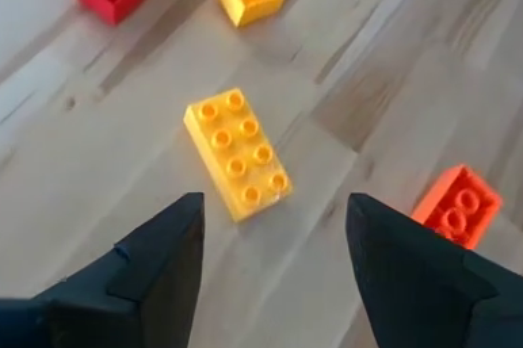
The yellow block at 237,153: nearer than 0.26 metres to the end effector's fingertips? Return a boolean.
true
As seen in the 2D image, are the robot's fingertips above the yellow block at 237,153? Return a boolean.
false
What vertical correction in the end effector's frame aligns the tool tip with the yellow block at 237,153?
0.030 metres down
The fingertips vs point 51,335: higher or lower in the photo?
higher
